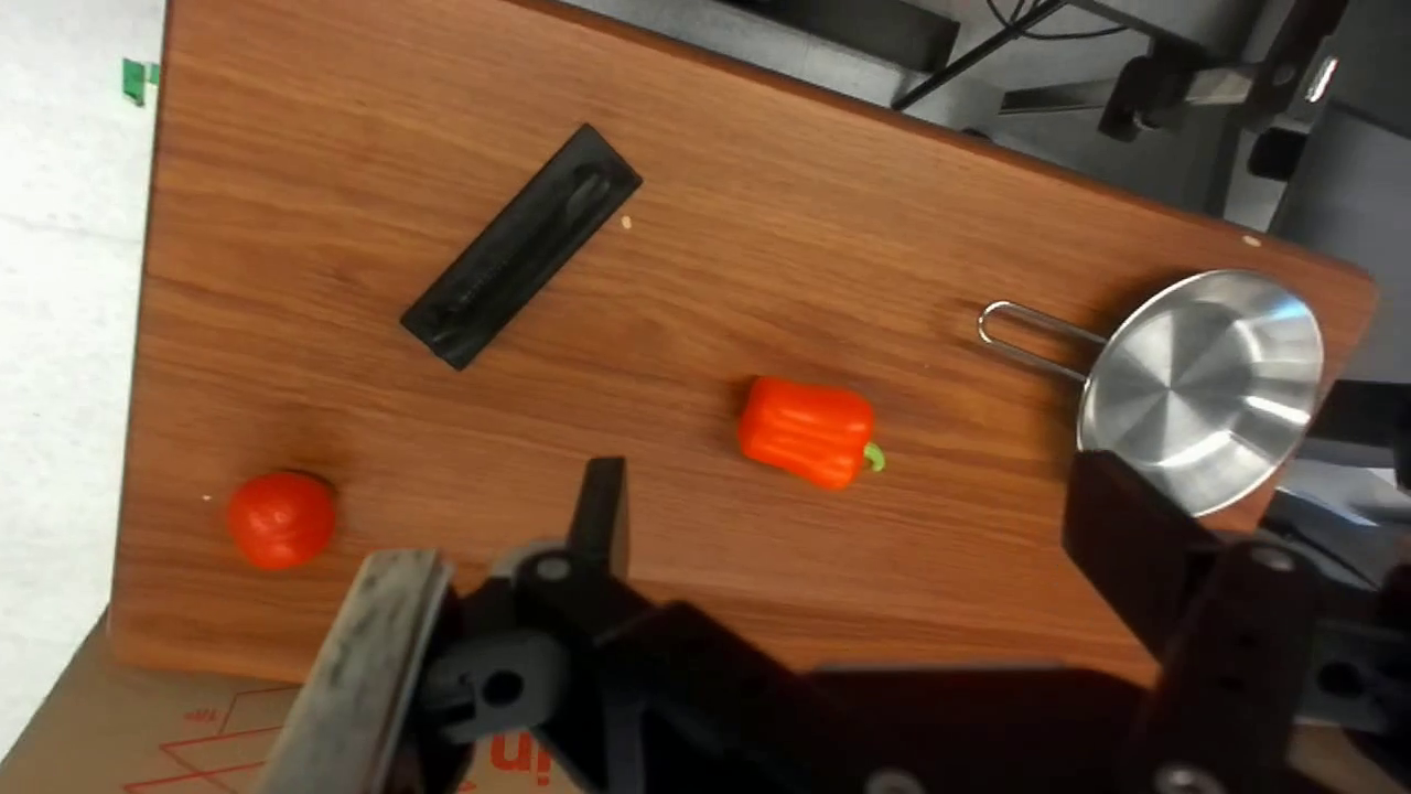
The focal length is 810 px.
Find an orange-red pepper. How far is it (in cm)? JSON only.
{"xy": [806, 422], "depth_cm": 36.6}
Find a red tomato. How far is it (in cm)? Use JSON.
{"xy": [281, 503], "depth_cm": 34.6}
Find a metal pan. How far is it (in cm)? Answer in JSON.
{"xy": [1207, 367], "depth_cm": 42.3}
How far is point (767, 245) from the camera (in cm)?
37.2
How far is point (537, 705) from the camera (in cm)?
11.4
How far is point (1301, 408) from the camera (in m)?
0.43
